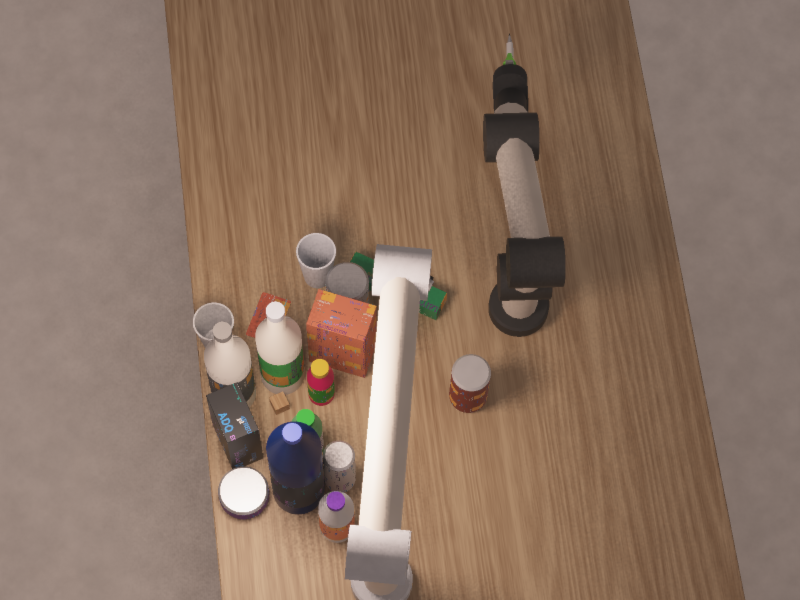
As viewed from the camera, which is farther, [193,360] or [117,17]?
[117,17]

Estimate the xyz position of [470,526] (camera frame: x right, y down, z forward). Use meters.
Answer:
(0.119, 0.382, 3.366)

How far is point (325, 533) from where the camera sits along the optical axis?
3.322 m

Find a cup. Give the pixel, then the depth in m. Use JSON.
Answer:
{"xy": [316, 258], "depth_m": 3.518}

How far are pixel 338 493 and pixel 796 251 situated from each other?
160.0 centimetres

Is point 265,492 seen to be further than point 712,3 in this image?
No

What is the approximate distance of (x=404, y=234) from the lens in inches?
140.34

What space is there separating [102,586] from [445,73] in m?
1.299

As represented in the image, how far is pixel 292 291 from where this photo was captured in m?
3.521

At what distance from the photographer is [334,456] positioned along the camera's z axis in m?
3.268

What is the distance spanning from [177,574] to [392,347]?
53.41 inches

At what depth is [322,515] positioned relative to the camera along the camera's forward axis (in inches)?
128.07

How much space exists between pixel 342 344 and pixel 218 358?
0.740ft

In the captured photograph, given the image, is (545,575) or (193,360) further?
(193,360)

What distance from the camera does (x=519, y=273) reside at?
10.285 feet

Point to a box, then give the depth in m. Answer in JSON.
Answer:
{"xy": [342, 332], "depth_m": 3.299}

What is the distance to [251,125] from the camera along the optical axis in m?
3.641

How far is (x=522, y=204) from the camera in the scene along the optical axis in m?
3.196

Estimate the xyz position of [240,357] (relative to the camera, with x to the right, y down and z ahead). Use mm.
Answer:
(-259, 94, 3248)
